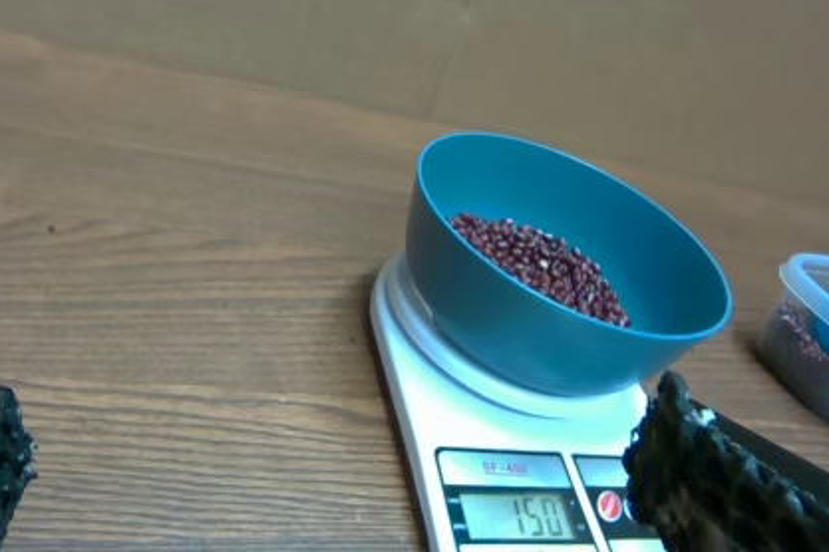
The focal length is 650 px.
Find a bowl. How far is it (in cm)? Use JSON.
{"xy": [490, 175], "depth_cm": 40.5}
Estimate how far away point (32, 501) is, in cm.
23.7
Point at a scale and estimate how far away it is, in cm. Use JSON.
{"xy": [515, 449], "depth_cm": 30.2}
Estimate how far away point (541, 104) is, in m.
0.704
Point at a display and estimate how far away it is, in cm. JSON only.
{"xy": [507, 515], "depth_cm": 27.4}
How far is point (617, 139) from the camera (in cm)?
75.0
